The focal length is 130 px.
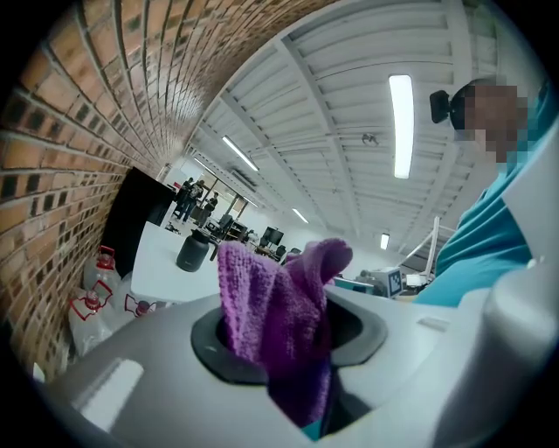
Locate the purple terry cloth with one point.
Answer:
(272, 298)

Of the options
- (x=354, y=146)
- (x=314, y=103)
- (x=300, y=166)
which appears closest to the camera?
(x=314, y=103)

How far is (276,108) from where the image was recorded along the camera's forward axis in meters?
1.755

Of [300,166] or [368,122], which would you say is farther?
[300,166]

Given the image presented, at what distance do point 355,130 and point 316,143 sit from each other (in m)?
0.757

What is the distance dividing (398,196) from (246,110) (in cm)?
339.0

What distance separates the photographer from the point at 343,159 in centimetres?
201.6

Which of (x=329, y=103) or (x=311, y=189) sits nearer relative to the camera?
(x=329, y=103)

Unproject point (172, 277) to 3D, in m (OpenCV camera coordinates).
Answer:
(-0.472, 0.243, 0.448)

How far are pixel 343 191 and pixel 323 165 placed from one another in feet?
2.852

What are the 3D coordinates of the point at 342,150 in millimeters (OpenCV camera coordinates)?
(1020, -1183, 1931)

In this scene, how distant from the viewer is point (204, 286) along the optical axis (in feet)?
1.814

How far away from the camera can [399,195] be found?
204.8 cm

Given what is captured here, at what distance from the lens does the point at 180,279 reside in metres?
0.477

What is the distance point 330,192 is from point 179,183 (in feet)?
10.779

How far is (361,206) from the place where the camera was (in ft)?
10.299

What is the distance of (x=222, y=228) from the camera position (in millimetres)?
4144

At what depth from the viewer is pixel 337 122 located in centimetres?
154.8
